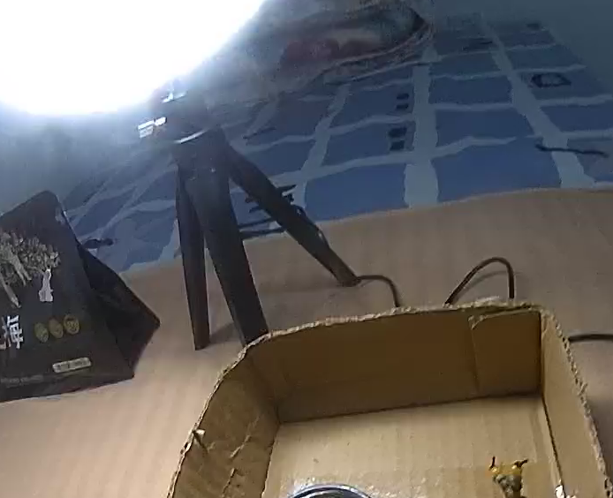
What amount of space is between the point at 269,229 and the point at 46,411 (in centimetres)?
28.3

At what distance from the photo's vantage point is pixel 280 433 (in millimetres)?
304

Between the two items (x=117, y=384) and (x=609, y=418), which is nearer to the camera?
(x=609, y=418)

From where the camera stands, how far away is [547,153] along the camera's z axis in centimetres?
55.0

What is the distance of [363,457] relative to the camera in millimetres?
269

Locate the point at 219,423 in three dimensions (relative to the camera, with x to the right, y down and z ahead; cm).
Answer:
(-4.6, 8.4, 26.4)

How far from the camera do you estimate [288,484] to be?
27.0 centimetres

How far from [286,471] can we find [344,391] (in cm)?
5.5

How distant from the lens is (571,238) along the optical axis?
1.269 feet

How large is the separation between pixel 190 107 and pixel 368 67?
791 mm

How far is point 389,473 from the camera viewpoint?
254mm

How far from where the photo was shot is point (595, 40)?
131.4 cm

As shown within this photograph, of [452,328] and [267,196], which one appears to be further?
[267,196]

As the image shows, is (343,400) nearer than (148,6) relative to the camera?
No

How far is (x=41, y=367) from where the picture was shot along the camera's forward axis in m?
0.441

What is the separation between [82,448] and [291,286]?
209mm

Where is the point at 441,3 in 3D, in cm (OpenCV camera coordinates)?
(31.1, -69.7, 137.2)

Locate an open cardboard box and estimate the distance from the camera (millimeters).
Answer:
(387, 367), 281 millimeters
